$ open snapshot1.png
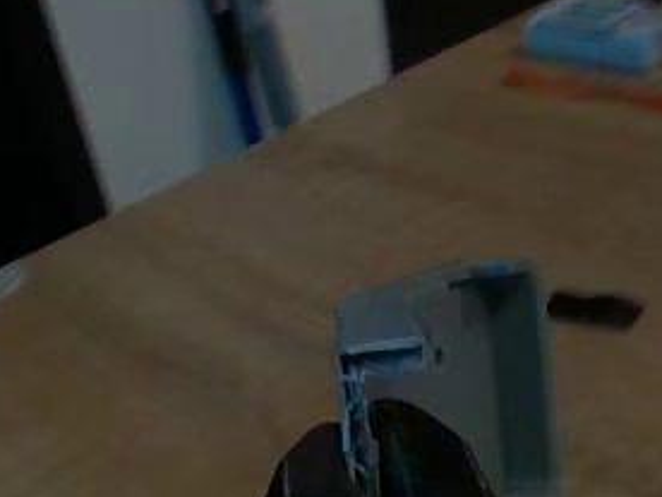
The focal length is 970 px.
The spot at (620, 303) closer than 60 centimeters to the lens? yes
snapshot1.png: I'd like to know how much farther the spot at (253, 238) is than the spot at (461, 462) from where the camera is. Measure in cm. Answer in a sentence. It's 34.2 centimeters farther away.
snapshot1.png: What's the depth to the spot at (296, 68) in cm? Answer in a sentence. The camera is 89.1 centimeters from the spot at (296, 68).
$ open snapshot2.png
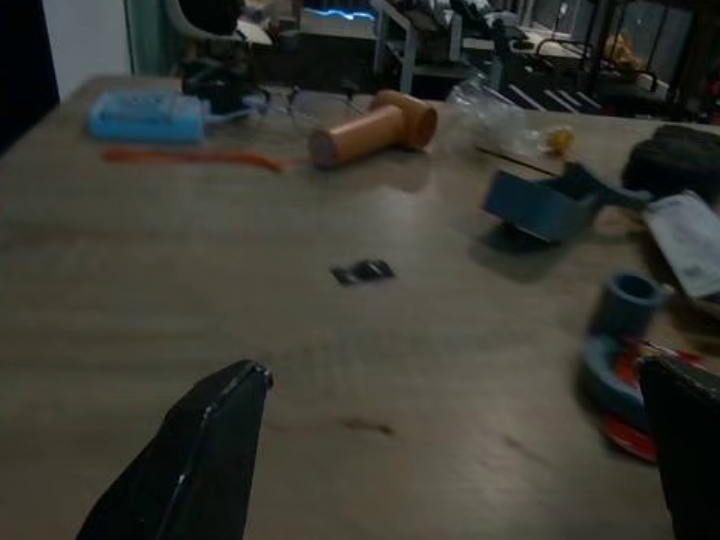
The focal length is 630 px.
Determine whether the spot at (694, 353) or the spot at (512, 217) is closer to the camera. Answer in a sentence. The spot at (694, 353) is closest.
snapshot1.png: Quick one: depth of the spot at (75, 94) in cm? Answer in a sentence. It's 77.7 centimeters away.
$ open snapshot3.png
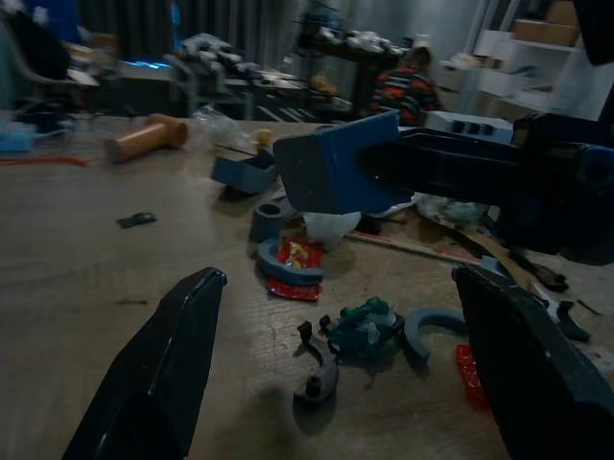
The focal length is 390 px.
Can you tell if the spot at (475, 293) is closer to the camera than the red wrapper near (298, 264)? yes
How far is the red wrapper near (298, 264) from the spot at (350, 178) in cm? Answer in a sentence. That's roughly 14.0 centimeters.
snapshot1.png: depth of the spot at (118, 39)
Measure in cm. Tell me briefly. Somewhere near 78.6 centimeters.
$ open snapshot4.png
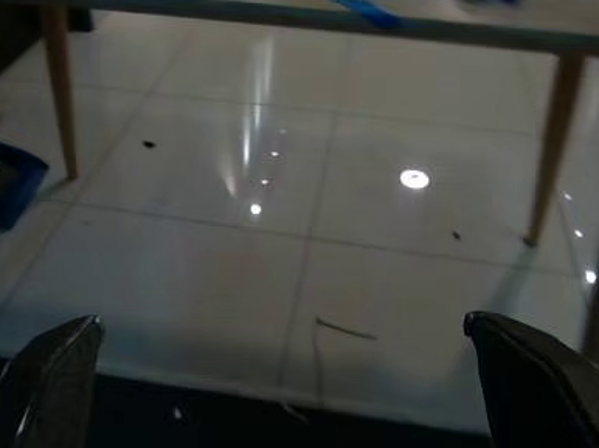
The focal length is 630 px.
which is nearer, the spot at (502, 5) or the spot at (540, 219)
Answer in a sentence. The spot at (502, 5) is nearer the lens.
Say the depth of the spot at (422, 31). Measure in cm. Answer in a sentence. I'd say 53.2 centimeters.
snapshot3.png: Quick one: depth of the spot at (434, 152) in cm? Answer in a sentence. I'd say 18.6 centimeters.
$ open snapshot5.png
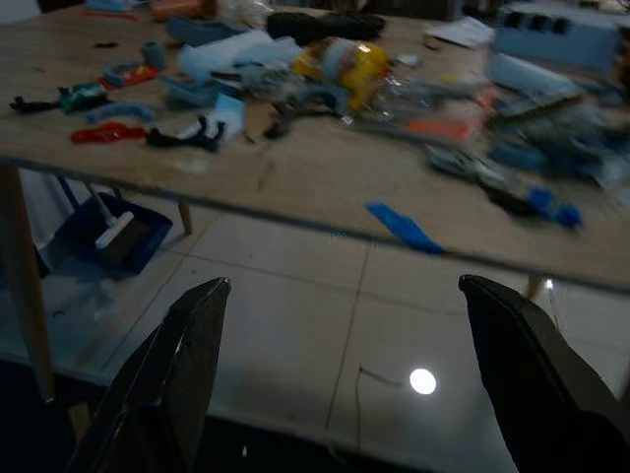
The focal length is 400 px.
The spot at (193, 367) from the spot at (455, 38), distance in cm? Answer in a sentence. The distance is about 74.2 centimeters.
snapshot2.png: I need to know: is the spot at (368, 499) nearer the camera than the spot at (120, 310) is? yes
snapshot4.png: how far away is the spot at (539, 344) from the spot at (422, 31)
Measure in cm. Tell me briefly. Approximately 47.4 centimeters.
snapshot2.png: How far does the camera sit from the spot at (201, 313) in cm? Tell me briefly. Depth: 30.4 centimeters.
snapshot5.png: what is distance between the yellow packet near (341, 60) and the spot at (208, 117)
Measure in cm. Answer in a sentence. It comes to 16.5 centimeters.
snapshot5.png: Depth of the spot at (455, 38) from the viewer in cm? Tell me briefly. Estimated at 67.8 centimeters.
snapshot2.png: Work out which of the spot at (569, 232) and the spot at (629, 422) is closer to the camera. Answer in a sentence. The spot at (629, 422) is nearer the lens.
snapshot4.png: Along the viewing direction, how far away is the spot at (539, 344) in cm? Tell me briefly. Maybe 9.7 centimeters.
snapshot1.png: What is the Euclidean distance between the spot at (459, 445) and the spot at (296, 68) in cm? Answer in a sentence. The distance is about 81.8 centimeters.
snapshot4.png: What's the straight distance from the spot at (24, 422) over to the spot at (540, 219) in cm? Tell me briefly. About 133.7 centimeters apart.
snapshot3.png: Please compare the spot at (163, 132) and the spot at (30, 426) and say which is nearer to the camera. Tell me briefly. The spot at (30, 426), I think.
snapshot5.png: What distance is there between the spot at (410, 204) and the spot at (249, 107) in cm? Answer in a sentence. It comes to 20.9 centimeters.
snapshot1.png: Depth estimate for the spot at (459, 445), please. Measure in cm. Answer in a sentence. The spot at (459, 445) sits about 9.5 centimeters away.
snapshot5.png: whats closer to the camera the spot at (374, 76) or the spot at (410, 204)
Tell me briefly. Going with the spot at (410, 204).
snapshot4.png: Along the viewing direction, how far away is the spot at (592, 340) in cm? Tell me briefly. Maybe 75.5 centimeters.
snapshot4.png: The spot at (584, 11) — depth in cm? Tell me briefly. Maybe 54.0 centimeters.
